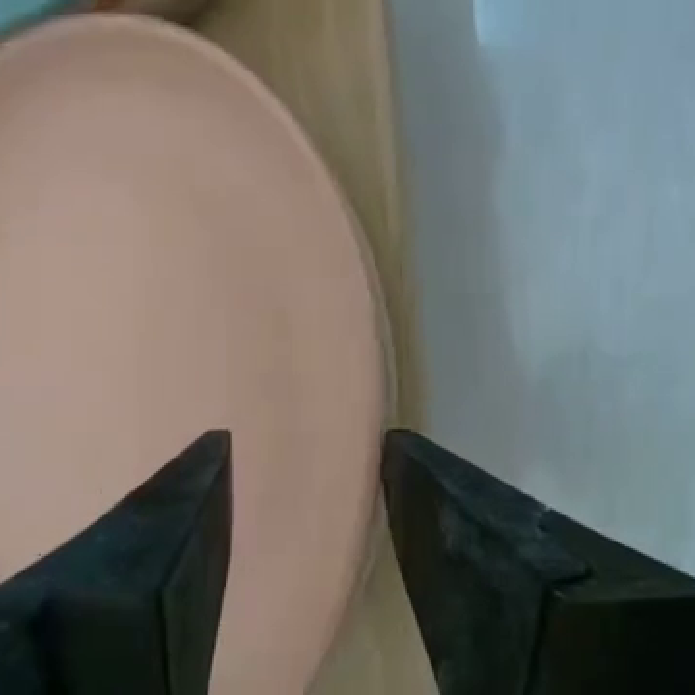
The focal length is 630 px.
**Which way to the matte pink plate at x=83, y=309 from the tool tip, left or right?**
Looks like left.

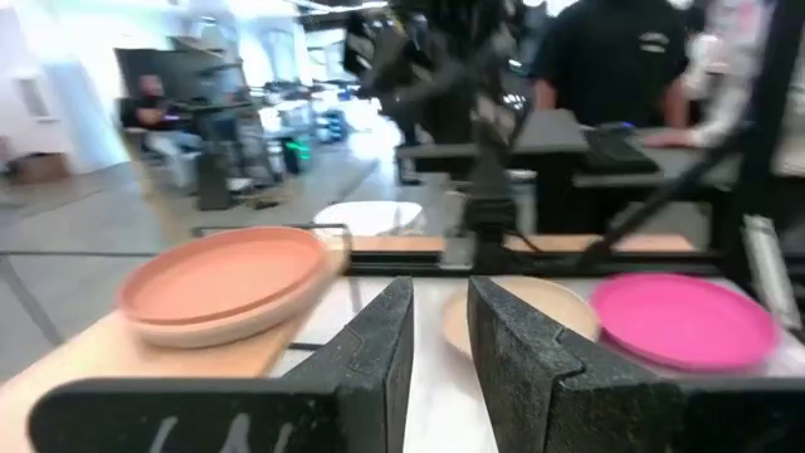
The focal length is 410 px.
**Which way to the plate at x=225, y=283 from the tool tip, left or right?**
Looks like left.

